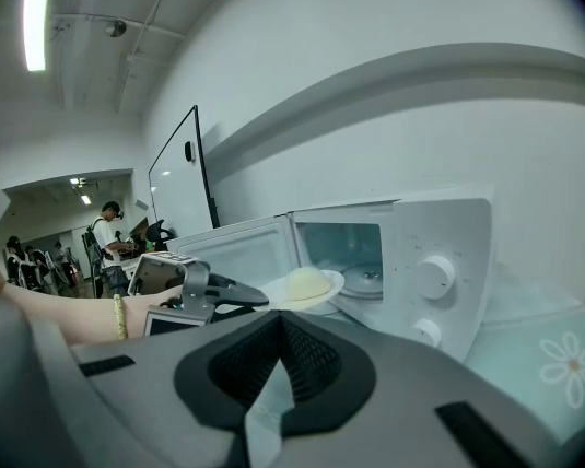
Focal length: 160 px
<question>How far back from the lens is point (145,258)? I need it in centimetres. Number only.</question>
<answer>17.1</answer>
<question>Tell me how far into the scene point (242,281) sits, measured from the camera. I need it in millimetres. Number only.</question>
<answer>457</answer>
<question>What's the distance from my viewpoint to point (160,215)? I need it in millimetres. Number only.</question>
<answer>1317</answer>
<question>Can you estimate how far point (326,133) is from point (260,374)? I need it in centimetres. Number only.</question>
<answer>82.7</answer>
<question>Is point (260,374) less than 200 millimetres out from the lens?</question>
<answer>Yes.</answer>
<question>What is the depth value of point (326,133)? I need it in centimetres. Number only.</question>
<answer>68.1</answer>
